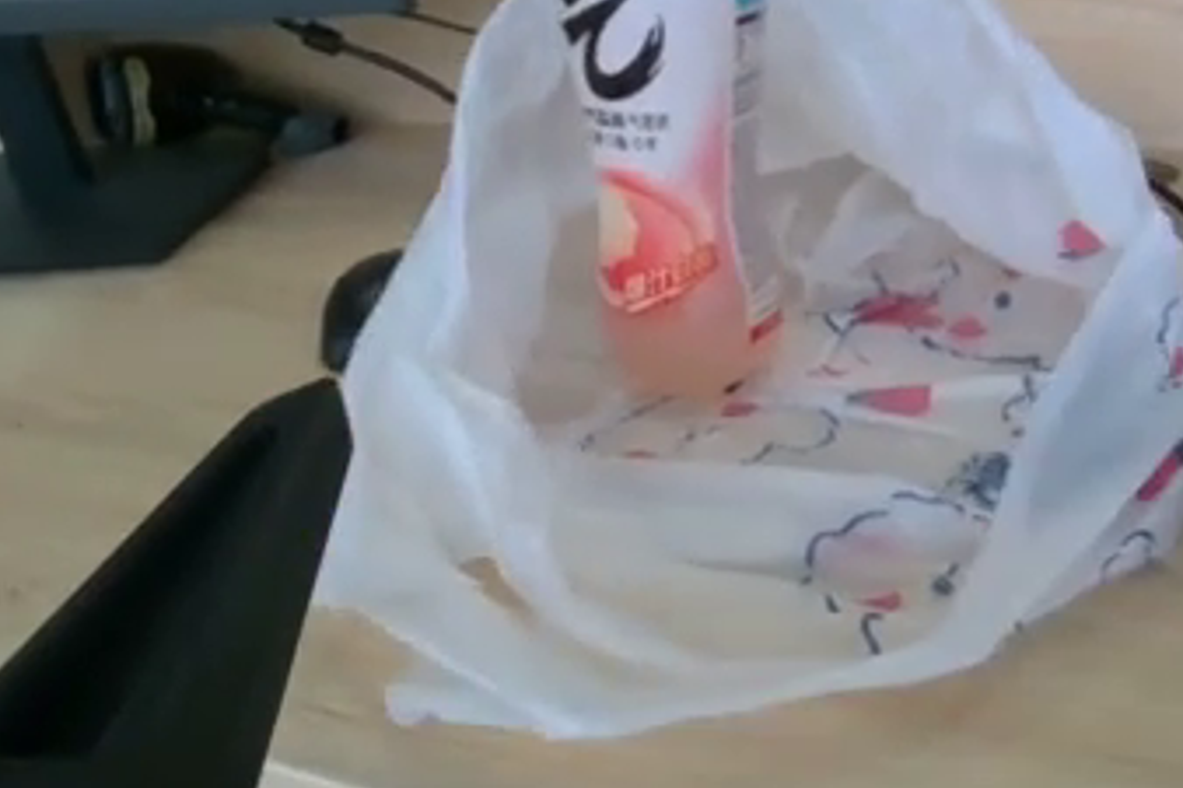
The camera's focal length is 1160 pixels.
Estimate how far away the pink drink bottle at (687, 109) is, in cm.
39.1
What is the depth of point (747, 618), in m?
0.314
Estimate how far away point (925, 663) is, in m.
0.283
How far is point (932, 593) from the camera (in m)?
0.324
